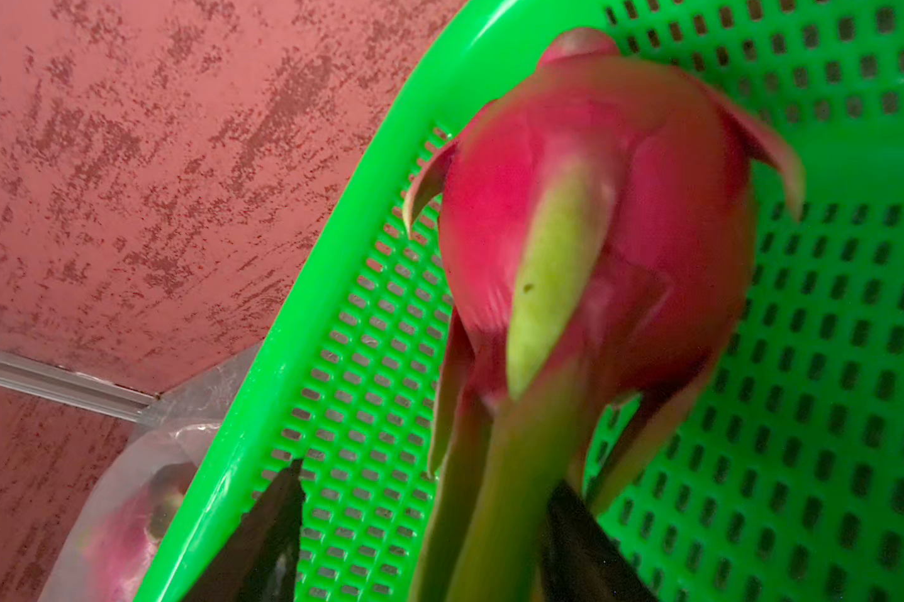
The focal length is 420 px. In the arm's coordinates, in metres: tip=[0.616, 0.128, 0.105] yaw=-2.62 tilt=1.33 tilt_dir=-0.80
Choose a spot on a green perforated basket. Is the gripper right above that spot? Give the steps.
Green perforated basket: at (829, 509)
Going straight down, the gripper lands at: (600, 554)
Gap right in the picture ≈ 0.062 m
Gap up in the picture ≈ 0.001 m
Picture right, in the arm's axes = (cos(yaw), sin(yaw)) = (cos(-2.62), sin(-2.62)) = (-0.867, -0.498)
Picture up, in the arm's axes = (-sin(yaw), cos(yaw)) = (0.498, -0.867)
Move = gap right · picture right + gap up · picture up = 0.062 · (-0.867, -0.498) + 0.001 · (0.498, -0.867) = (-0.053, -0.032) m
New position = tip + move = (0.616, 0.128) + (-0.053, -0.032) = (0.563, 0.096) m
Length of the move = √((-0.053)² + (-0.032)²) = 0.062 m
Lined up (within 0.02 m)? 0.062 ≥ 0.02, so no
